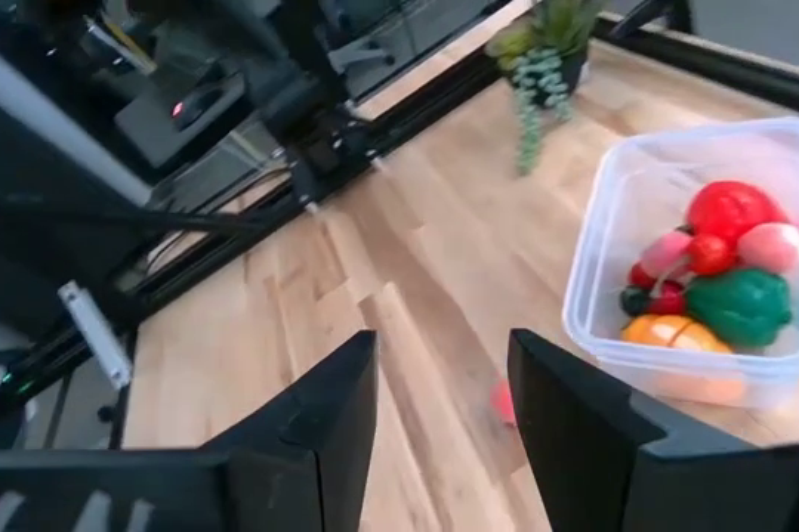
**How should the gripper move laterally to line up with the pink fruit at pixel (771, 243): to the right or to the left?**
right

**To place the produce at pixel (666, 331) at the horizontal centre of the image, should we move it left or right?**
left

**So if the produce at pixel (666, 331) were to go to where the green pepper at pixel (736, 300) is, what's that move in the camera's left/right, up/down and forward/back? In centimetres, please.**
3.1 centimetres to the right / 2.0 centimetres up / 1.8 centimetres back

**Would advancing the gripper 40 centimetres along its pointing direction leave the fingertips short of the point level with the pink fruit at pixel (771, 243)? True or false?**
false

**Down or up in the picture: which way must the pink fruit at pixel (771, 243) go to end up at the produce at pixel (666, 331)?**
down

